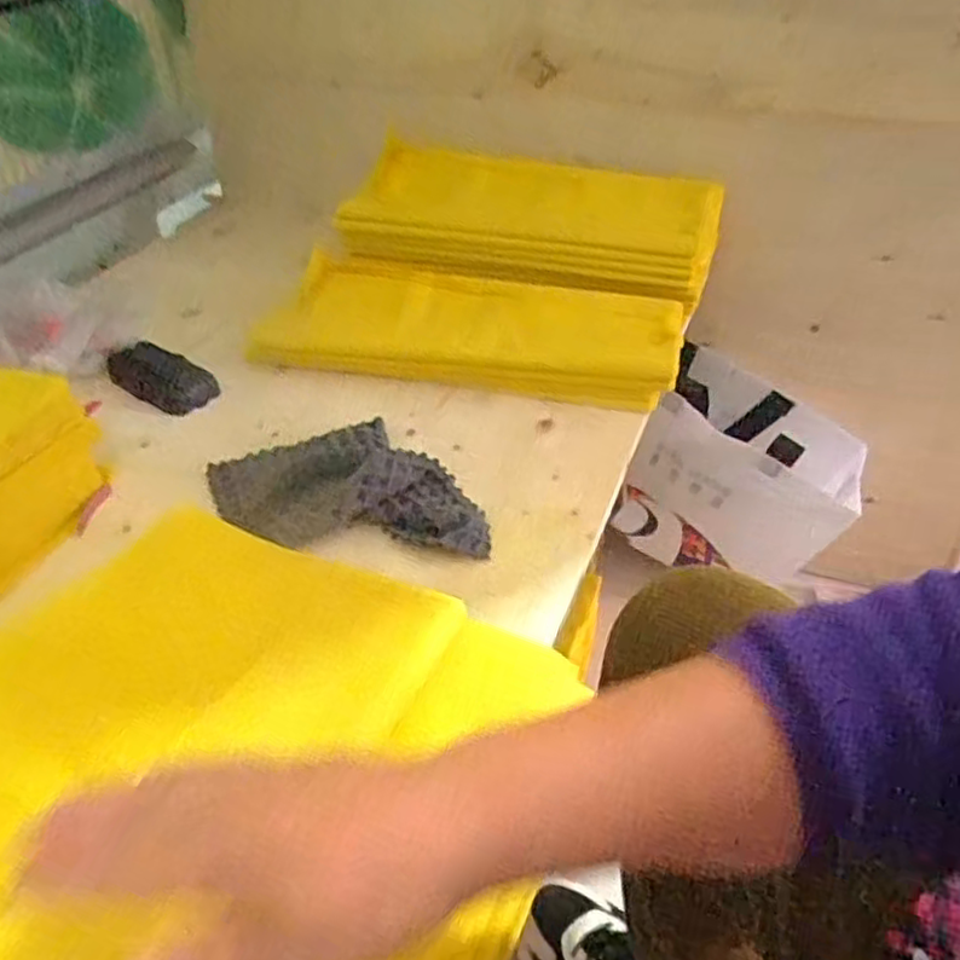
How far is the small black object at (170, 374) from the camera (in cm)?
70.7
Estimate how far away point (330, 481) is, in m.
0.553
